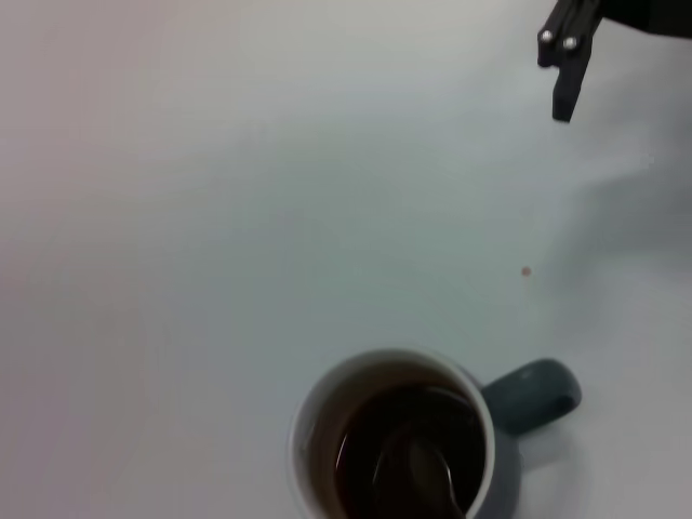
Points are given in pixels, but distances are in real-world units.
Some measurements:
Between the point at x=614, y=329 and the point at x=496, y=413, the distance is 9 centimetres.
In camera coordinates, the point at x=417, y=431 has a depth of 31 centimetres.
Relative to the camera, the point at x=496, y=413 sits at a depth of 26 centimetres.
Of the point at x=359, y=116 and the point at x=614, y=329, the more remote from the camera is the point at x=359, y=116.
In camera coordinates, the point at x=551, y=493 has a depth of 30 centimetres.
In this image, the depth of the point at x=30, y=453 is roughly 38 centimetres.
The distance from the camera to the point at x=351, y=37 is 44 centimetres.
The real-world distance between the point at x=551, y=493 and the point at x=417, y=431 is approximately 6 centimetres.
